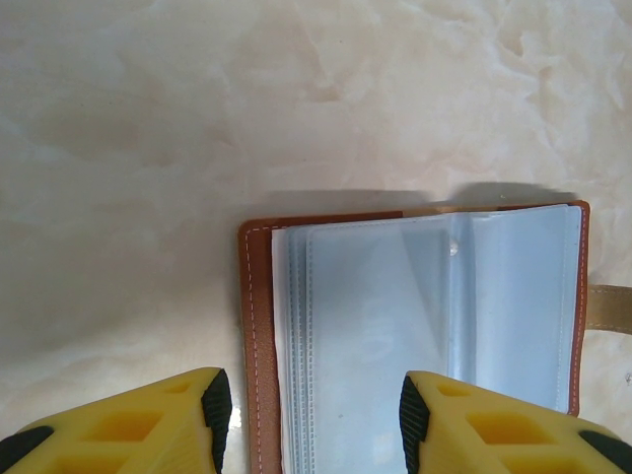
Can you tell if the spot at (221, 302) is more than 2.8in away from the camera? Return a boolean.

true

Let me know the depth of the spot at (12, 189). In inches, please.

Maybe 3.9in.

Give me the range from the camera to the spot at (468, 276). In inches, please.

Somewhere near 5.7in.

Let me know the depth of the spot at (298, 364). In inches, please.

Roughly 4.9in from the viewpoint.

